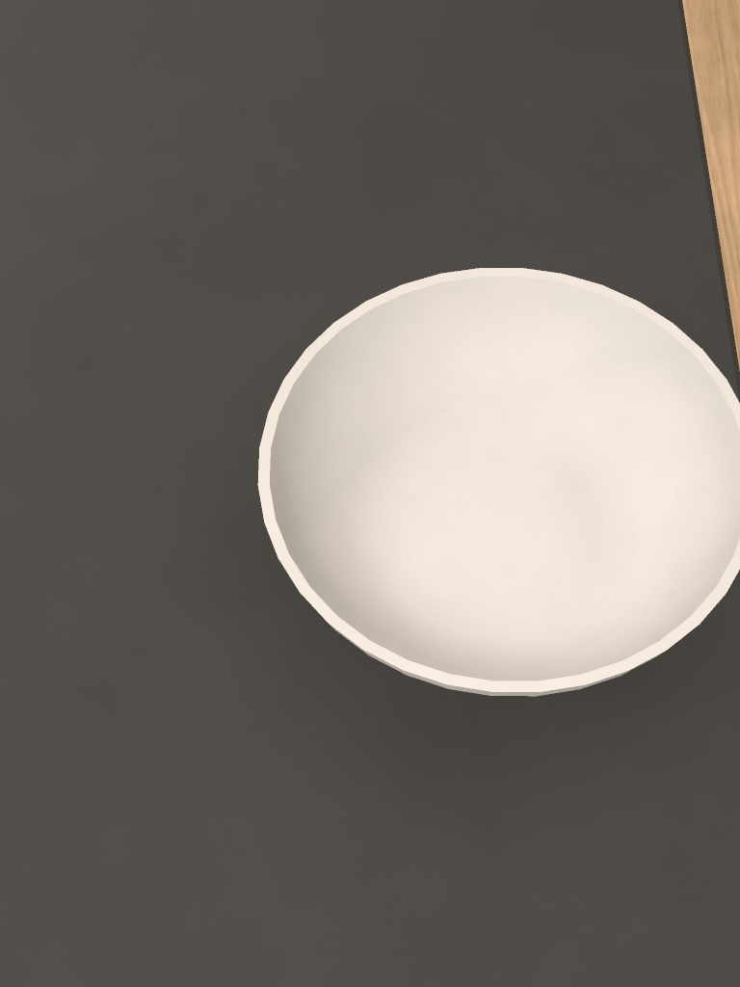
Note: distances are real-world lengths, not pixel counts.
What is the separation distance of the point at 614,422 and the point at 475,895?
5.52 inches

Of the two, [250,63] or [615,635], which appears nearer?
[615,635]

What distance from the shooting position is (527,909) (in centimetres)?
51.2

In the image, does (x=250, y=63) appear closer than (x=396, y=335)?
No

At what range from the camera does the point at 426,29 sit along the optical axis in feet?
2.19

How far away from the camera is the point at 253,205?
2.062ft

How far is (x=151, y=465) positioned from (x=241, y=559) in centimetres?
4.0

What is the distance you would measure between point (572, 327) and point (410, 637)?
102mm

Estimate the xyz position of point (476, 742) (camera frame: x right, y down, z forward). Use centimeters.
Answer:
(2.7, 6.4, 53.6)

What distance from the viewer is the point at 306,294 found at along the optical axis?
61.1 centimetres

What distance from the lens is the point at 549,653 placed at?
21.25 inches

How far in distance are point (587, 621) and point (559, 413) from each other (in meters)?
0.07

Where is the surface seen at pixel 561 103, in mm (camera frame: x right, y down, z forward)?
(60, -121, 649)

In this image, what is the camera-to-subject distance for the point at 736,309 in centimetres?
152.7

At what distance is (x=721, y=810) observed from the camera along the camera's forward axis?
52.6 centimetres

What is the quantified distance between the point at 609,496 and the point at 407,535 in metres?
0.06

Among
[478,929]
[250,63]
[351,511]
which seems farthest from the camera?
[250,63]

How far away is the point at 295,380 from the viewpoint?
0.55 meters

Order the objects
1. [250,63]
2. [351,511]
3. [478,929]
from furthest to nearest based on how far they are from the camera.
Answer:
[250,63], [351,511], [478,929]

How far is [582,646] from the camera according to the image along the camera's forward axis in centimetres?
54.0

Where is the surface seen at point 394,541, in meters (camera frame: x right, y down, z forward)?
(0.007, 0.013, 0.562)

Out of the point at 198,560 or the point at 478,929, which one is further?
the point at 198,560

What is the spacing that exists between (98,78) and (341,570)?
0.20 meters
